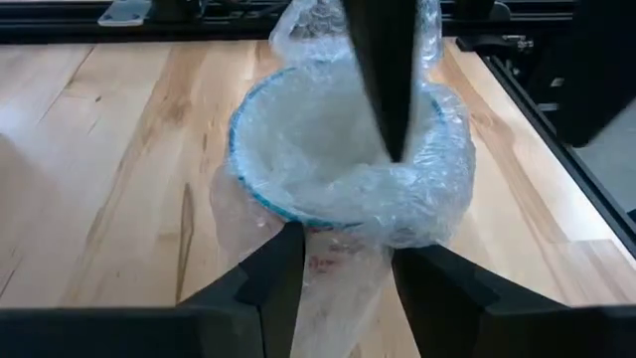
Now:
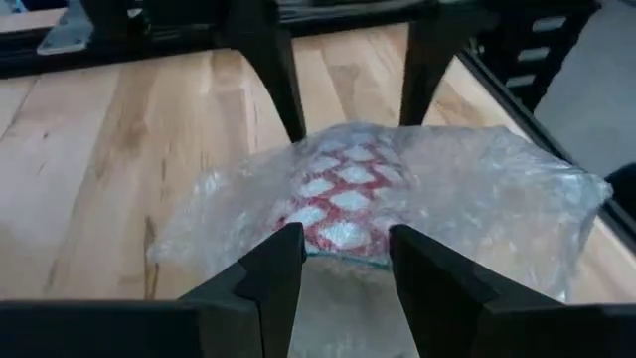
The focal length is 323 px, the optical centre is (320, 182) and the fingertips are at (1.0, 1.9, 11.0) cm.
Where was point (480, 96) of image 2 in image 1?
[512, 113]
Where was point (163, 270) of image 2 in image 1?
[197, 233]
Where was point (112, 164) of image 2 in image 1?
[157, 132]
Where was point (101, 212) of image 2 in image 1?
[144, 173]
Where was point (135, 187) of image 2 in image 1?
[177, 155]
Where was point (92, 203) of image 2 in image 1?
[136, 164]
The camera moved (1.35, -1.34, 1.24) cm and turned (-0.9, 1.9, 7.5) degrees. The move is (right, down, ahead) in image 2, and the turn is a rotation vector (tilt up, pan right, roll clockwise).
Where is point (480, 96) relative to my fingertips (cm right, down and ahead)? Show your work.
In image 1: (512, 113)
Lens distortion: small, but the parallax is too slight for a reliable depth
Depth ≈ 27.8 cm
Right of the camera ≈ 13.9 cm
Down from the camera ≈ -7.5 cm
From the fingertips = (right, down, depth) − fingertips = (13.9, -7.5, 27.8) − (1.0, 1.9, 11.0) = (12.9, -9.4, 16.8) cm
Is that point where the fingertips would close? no
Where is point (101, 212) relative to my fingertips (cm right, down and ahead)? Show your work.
In image 1: (144, 173)
Lens distortion: small
Corrected for the turn = (144, 173) rotated by (0.9, -1.9, -7.5) degrees = (130, 192)
Disparity in x = 130 − 101 = 29 px
Pixels from centre = 130 − 320 = -190 px
Depth = (focal length × move right − pixels from centre × move ahead) ÷ disparity = (323 × 1.35 − (-190) × 1.24) ÷ 29 = (436.05 − (-235.6)) ÷ 29 = 671.65 ÷ 29 = 23.2 cm
Right of the camera ≈ -15.9 cm
Down from the camera ≈ 2.1 cm
From the fingertips = (right, down, depth) − fingertips = (-15.9, 2.1, 23.2) − (1.0, 1.9, 11.0) = (-16.9, 0.2, 12.2) cm
Is that point where the fingertips would close? no
